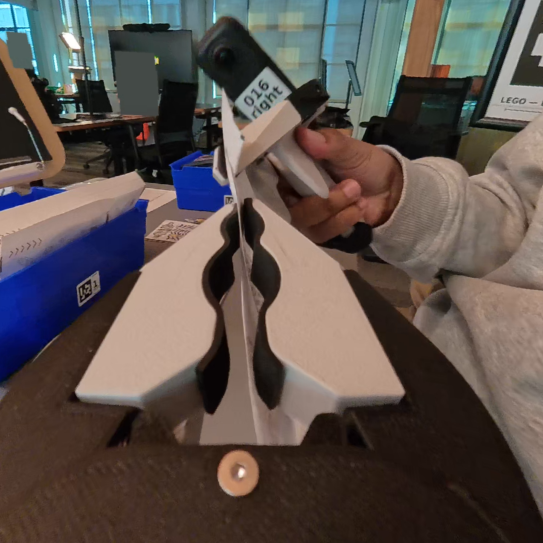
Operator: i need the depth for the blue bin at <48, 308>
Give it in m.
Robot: 0.344m
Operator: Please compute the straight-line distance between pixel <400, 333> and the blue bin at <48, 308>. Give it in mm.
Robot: 371mm
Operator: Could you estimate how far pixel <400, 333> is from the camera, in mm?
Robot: 82mm
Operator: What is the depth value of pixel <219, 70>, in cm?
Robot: 25.5cm
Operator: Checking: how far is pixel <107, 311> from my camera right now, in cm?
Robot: 8.1cm
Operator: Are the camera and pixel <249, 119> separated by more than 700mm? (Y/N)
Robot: N
